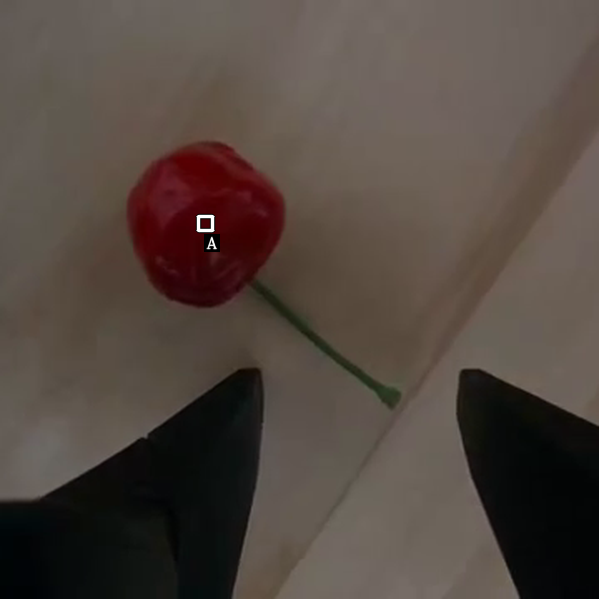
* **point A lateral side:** Left.
